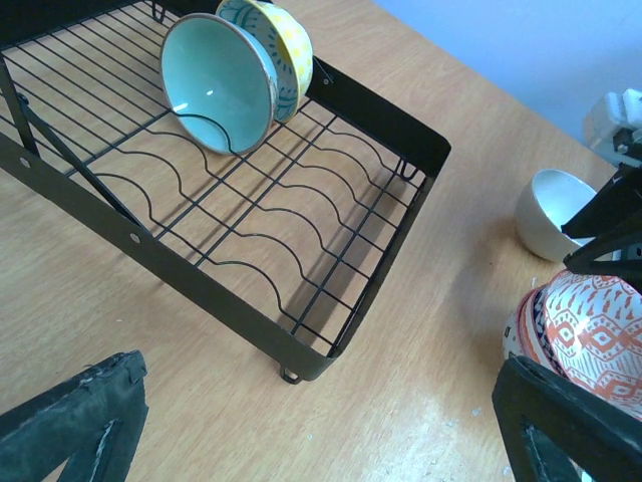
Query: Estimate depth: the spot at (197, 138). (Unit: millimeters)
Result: Depth: 380 mm.
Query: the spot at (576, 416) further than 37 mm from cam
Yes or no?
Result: Yes.
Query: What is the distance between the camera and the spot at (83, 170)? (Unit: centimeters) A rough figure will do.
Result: About 24 cm.
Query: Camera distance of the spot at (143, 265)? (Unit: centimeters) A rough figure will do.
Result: Estimated at 28 cm.
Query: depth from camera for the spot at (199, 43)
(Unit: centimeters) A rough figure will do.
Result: 34 cm from the camera.
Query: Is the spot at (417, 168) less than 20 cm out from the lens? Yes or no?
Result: No.
